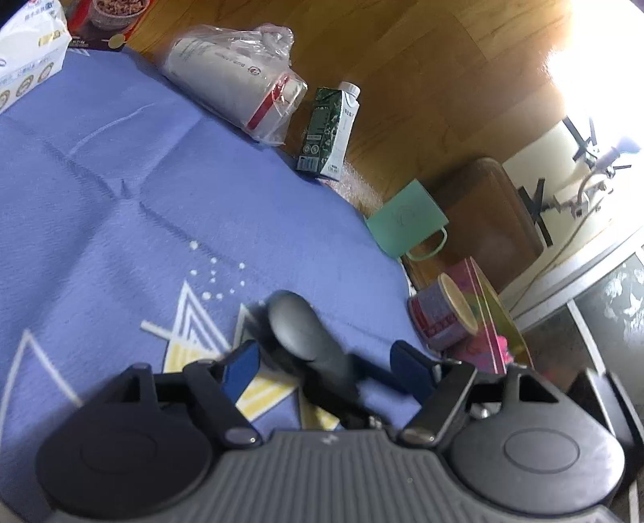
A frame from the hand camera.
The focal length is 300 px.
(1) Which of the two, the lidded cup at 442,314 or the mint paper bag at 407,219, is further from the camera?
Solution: The mint paper bag.
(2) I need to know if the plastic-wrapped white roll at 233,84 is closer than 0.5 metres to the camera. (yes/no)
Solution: Yes.
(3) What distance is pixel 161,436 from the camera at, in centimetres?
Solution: About 5.2 centimetres.
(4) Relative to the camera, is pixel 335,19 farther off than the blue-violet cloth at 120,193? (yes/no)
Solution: Yes.
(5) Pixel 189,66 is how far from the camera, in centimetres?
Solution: About 21.9 centimetres.
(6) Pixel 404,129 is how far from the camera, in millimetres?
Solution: About 390 millimetres.
